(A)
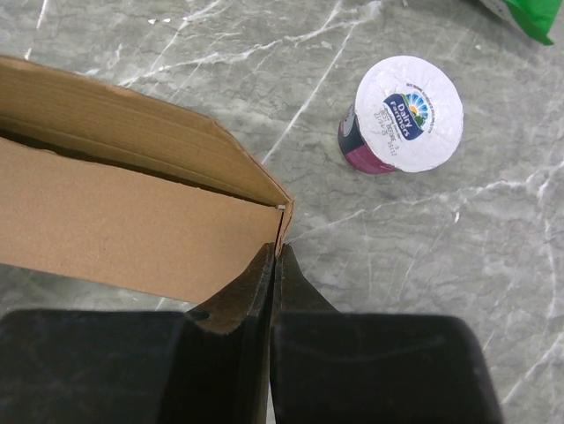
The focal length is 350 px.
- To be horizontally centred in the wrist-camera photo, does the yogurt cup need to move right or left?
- Left.
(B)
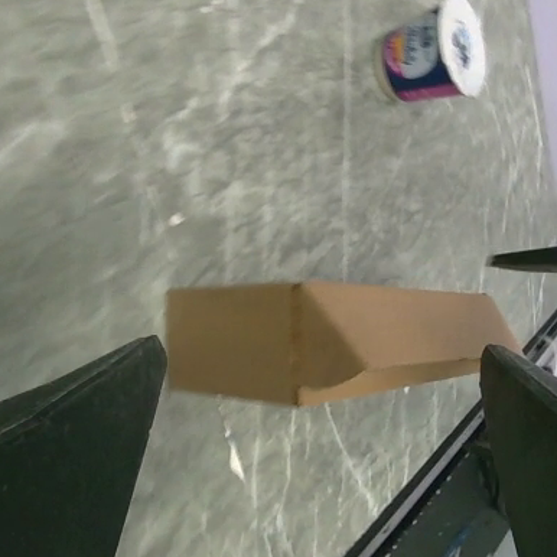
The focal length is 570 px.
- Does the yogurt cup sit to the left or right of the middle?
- Right.
